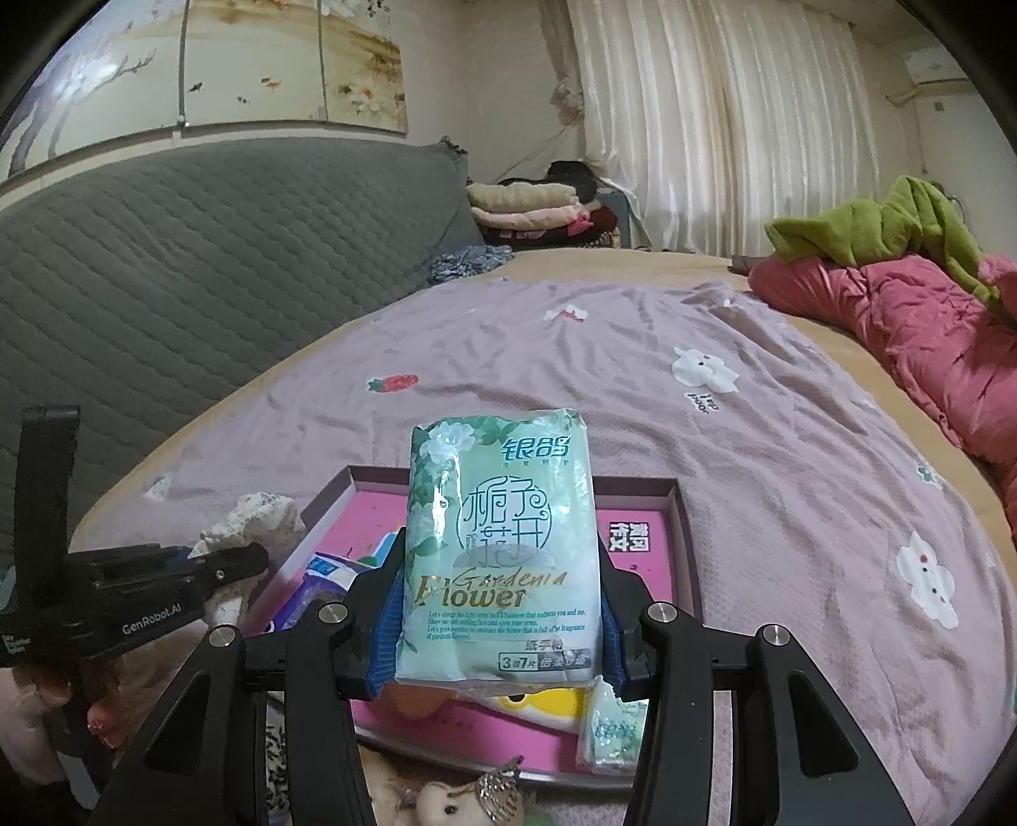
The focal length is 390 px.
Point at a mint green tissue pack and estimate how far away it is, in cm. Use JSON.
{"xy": [503, 557], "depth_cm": 9.1}
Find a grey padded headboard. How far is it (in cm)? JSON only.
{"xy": [227, 256], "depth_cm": 59.2}
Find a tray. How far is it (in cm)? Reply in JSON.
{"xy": [641, 514], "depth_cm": 29.8}
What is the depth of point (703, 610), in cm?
18.4
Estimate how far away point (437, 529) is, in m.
0.10
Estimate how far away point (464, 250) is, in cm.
146.3
